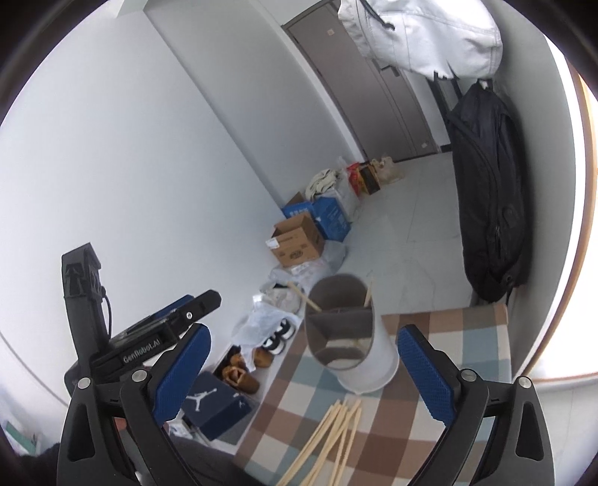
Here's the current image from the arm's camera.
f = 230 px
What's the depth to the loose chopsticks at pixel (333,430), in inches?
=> 12 in.
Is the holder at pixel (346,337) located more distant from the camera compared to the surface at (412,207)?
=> No.
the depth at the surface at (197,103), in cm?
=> 103 cm.
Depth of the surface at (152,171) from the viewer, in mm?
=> 884 mm.
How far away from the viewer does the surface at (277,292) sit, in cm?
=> 129 cm.
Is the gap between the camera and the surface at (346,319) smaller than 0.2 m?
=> No.
